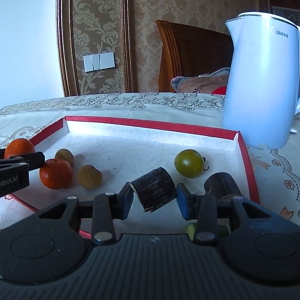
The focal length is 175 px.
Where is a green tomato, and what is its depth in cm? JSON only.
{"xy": [189, 163], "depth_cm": 19.6}
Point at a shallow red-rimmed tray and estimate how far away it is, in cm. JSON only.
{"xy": [153, 126], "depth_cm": 27.6}
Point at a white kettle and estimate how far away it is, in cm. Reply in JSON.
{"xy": [265, 89], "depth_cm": 23.4}
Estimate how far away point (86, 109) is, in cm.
43.2
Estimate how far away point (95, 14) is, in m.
0.709
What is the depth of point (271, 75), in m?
0.220
